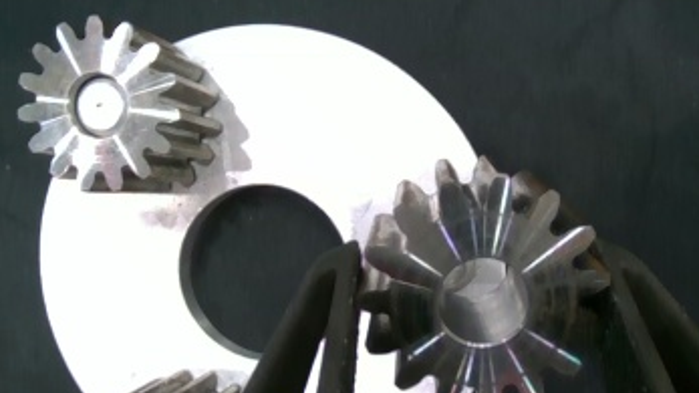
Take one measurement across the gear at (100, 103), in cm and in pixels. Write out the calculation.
True size: about 4.4 cm
Opposite edges: (29, 103), (212, 103)
Apparent size = 212 - 29 = 183 px
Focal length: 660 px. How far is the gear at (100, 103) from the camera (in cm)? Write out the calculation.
Depth = focal length * true size / apparent size = 660 * 4.4 / 183 = 15.9 cm
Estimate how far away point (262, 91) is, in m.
0.182
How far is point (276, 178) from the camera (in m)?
0.185
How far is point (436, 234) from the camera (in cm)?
10.9
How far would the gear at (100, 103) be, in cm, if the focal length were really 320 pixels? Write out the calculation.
Depth = focal length * true size / apparent size = 320 * 4.4 / 183 = 7.7 cm
